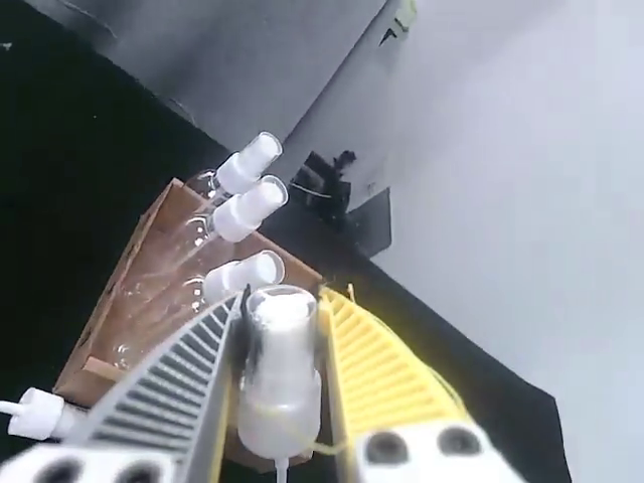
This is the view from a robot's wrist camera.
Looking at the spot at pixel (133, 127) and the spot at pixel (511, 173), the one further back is the spot at pixel (511, 173).
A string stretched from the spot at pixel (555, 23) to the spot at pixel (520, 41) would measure 10.1cm.
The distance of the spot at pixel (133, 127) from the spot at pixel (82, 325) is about 21.0cm.
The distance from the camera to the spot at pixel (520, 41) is 127.1cm.
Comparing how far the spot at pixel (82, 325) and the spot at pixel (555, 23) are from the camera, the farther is the spot at pixel (555, 23).
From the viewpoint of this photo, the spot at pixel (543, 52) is 117.6cm away.
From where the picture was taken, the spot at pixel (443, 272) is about 113.3cm away.
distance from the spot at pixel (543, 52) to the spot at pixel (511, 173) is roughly 35.2cm
